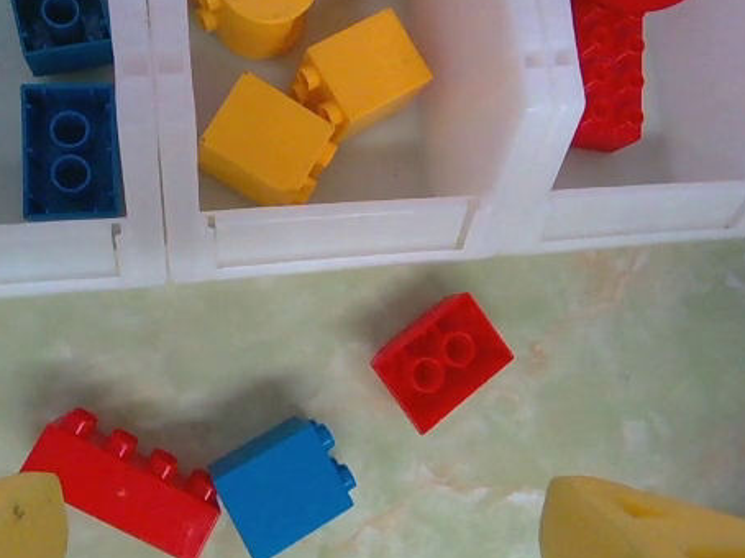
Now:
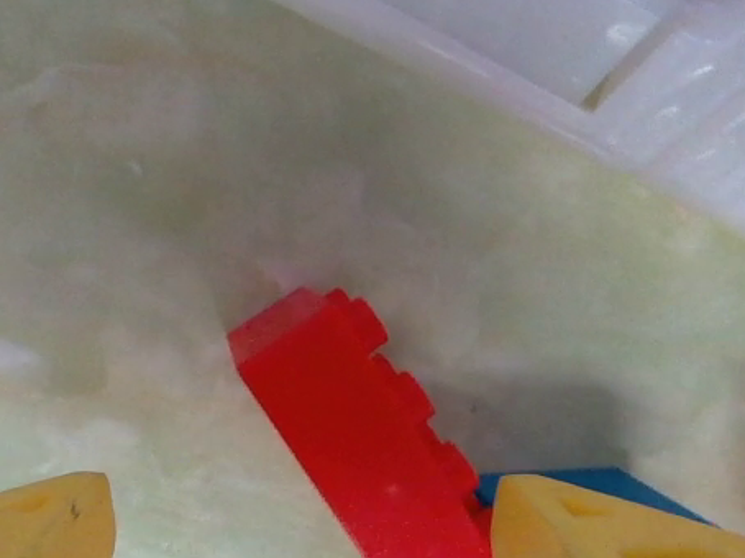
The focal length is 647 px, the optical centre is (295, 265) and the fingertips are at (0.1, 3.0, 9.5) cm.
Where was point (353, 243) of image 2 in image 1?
[82, 379]
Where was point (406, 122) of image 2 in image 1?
[76, 304]
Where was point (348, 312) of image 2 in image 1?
[65, 422]
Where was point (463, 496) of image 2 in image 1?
[163, 478]
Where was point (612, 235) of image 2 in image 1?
[218, 300]
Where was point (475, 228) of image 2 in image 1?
[143, 336]
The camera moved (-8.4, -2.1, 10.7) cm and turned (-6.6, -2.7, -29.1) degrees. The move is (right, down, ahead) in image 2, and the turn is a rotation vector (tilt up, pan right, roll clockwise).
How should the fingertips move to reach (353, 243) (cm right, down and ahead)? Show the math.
In image 1: (82, 379)
Lens distortion: small
Corrected for the turn = (82, 379) rotated by (6.6, 2.7, 29.1) degrees = (105, 198)
Shift in x = 105 - 353 = -248 px
Pixels from centre = 105 - 295 = -190 px
Depth = (focal length * move right - pixels from centre * move ahead) / shift = (647 * (-8.4) - (-190) * 10.7) / (-248) = (-5434.8 - (-2033)) / (-248) = -3401.8 / (-248) = 13.7 cm
Right of the camera = (x - centre x) * depth / focal length = (353 - 295) * 13.7 / 647 = 1.2 cm
Down from the camera = (y - centre y) * depth / focal length = (243 - 265) * 13.7 / 647 = -0.5 cm
Offset = (right, down, depth) - fingertips = (1.2, -0.5, 13.7) - (0.1, 3.0, 9.5) = (1.1, -3.5, 4.2) cm
Between the fingers? no
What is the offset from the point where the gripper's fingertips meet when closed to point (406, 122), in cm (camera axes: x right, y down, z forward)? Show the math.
In image 1: (76, 304)
Lens distortion: small
Corrected for the turn = (76, 304) rotated by (6.6, 2.7, 29.1) degrees = (134, 129)
Shift in x = 134 - 406 = -272 px
Pixels from centre = 134 - 295 = -161 px
Depth = (focal length * move right - pixels from centre * move ahead) / shift = (647 * (-8.4) - (-161) * 10.7) / (-272) = (-5434.8 - (-1722.7)) / (-272) = -3712.1 / (-272) = 13.6 cm
Right of the camera = (x - centre x) * depth / focal length = (406 - 295) * 13.6 / 647 = 2.3 cm
Down from the camera = (y - centre y) * depth / focal length = (122 - 265) * 13.6 / 647 = -3.0 cm
Offset = (right, down, depth) - fingertips = (2.3, -3.0, 13.6) - (0.1, 3.0, 9.5) = (2.2, -6.0, 4.1) cm
Between the fingers? no
